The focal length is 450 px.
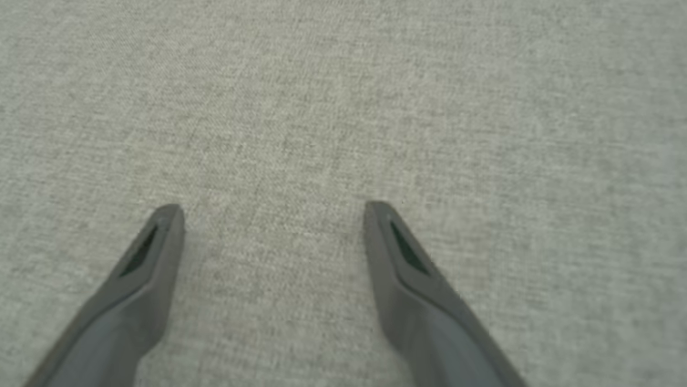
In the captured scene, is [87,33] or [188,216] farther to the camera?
[87,33]

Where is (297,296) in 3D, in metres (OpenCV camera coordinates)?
(-0.010, 0.022, 0.096)

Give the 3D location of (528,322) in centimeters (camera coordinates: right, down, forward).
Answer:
(3.5, 2.5, 9.6)

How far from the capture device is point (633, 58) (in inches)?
5.83

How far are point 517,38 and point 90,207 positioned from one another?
139 mm

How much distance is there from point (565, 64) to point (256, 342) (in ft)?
0.394

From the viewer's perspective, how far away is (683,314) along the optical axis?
0.324 feet

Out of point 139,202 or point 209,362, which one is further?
point 139,202

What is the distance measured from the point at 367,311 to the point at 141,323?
4.5 cm

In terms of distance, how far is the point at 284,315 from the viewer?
9.4cm

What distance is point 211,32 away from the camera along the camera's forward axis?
156 mm

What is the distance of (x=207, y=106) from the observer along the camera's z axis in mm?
131

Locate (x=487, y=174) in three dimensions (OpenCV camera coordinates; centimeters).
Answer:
(3.4, -0.5, 11.8)

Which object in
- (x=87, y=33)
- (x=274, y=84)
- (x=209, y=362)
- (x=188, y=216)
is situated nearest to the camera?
(x=209, y=362)

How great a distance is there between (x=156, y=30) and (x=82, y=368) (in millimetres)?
136

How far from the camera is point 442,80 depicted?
14.0 centimetres

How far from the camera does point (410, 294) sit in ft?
0.275

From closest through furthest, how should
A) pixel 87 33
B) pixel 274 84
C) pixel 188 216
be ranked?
pixel 188 216 → pixel 274 84 → pixel 87 33

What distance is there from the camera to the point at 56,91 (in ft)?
0.448

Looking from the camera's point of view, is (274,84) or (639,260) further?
(274,84)

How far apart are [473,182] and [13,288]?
11.3cm

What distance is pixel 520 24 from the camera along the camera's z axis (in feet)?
0.522

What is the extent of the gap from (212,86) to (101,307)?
3.38 inches
